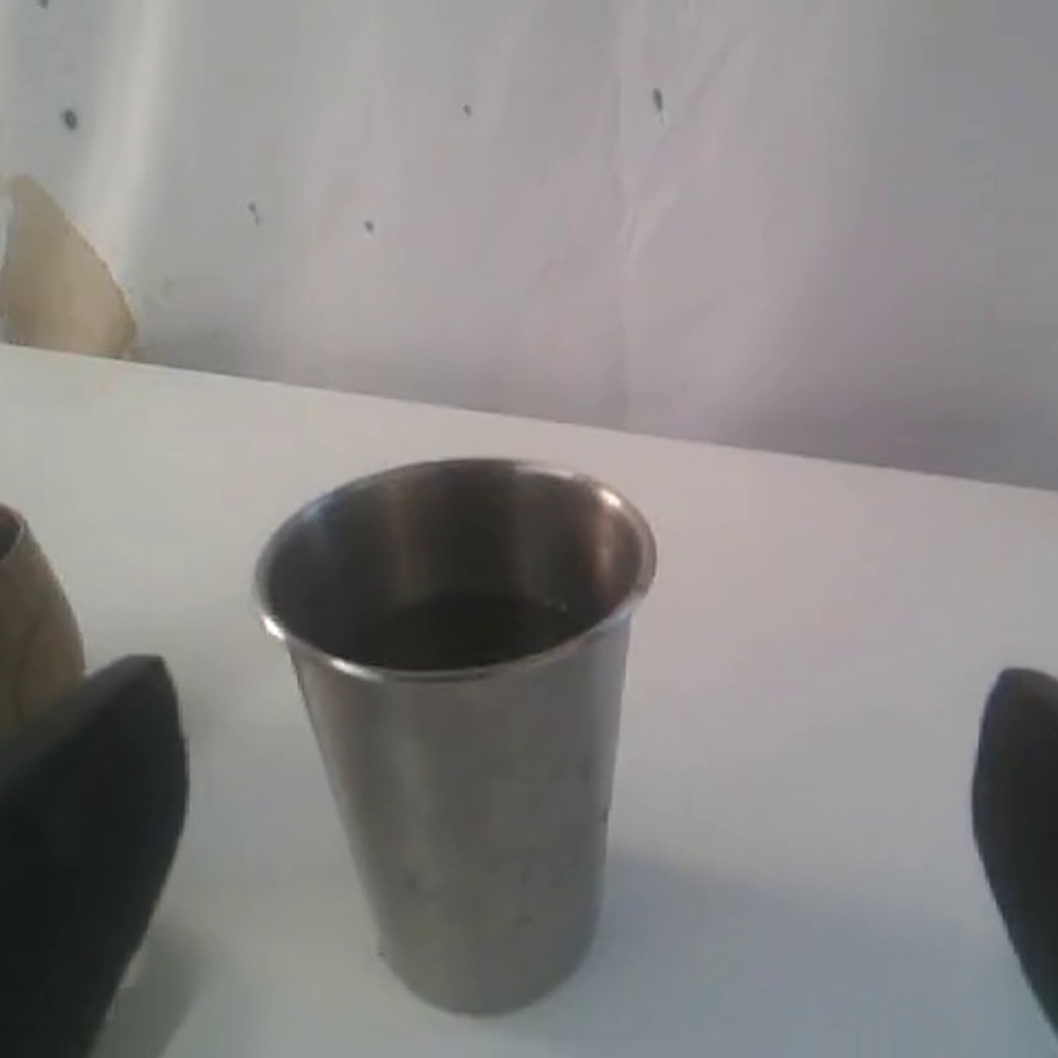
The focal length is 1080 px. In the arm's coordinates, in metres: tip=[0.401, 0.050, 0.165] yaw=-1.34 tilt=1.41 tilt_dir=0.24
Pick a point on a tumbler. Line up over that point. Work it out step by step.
Tumbler: pixel (459, 730)
Where the gripper would land: below the picture
Gap right in the picture ≈ -0.025 m
Gap up in the picture ≈ 0.076 m
Picture right, in the arm's axes = (cos(yaw), sin(yaw)) = (cos(-1.34), sin(-1.34)) = (0.229, -0.973)
Picture up, in the arm's axes = (-sin(yaw), cos(yaw)) = (0.973, 0.229)
Move = gap right × picture right + gap up × picture up = -0.025 × (0.229, -0.973) + 0.076 × (0.973, 0.229) = (0.068, 0.042) m
New position = tip + move = (0.401, 0.050) + (0.068, 0.042) = (0.469, 0.092) m
Length of the move = √(0.068² + 0.042²) = 0.080 m
Already lined up (within 0.02 m)? 0.080 ≥ 0.02, so no
